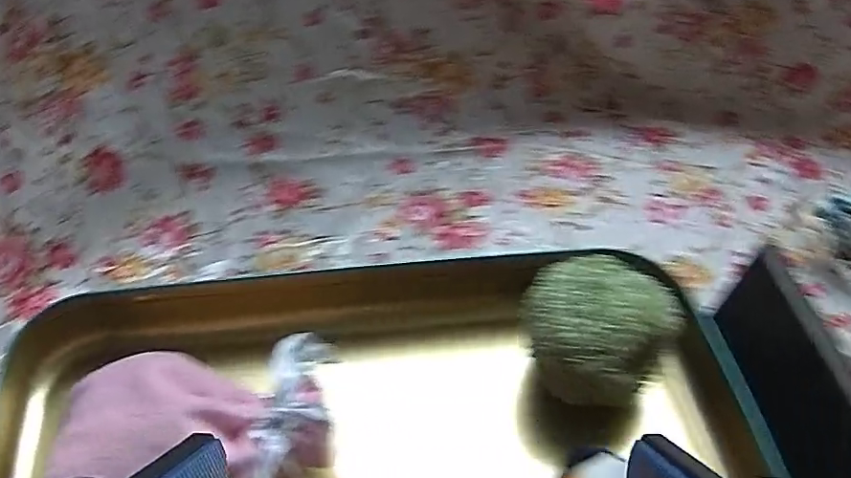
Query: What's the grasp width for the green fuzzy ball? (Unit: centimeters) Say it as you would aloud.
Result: Six centimetres
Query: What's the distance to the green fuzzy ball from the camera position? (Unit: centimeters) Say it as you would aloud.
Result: Twenty-seven centimetres
